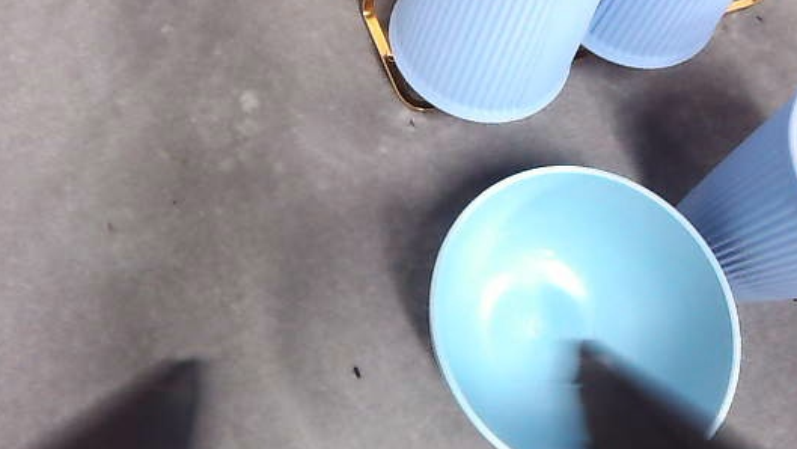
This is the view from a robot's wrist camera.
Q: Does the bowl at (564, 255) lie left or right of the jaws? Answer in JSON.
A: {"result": "right"}
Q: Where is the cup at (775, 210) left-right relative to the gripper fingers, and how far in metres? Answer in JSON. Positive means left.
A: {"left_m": -0.146}
